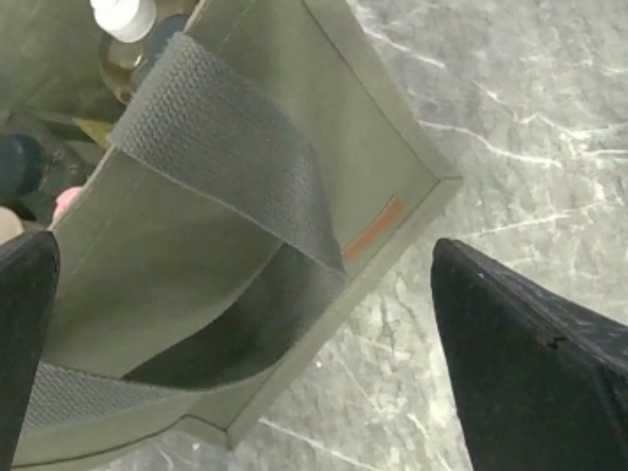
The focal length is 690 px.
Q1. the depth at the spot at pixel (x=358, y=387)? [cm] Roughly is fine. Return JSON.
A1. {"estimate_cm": 47}

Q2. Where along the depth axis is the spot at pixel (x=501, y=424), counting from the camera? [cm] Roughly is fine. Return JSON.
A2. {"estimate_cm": 11}

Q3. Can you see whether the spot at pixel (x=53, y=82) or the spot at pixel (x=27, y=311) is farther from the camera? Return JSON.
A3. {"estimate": "spot at pixel (x=53, y=82)"}

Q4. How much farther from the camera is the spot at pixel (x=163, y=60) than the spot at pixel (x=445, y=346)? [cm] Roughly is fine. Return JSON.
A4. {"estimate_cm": 5}

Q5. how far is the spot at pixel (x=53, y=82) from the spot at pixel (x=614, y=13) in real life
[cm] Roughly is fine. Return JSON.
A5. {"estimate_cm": 37}

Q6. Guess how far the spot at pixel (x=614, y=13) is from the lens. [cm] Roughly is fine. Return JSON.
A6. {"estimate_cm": 46}

